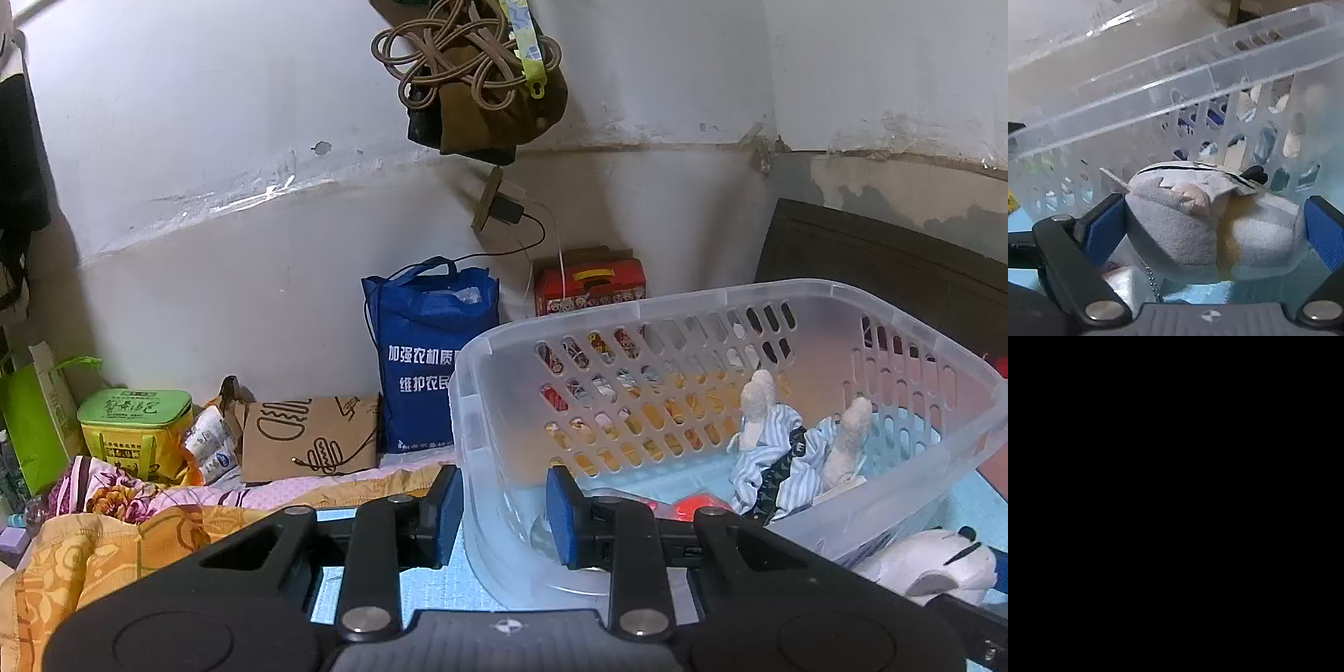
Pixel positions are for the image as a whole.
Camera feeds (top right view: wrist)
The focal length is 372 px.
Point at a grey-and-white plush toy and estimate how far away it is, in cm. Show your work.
Location: (1216, 229)
Endpoints: (1126, 222), (1305, 222)
Size in pixels = 1305 - 1126 = 179 px
Real size ≈ 6.3 cm
Depth = focal length * real size / size in pixels = 372 * 6.3 / 179 = 13.1 cm
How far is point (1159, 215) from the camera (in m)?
0.122
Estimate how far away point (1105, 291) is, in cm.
6.2
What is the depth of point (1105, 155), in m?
0.197
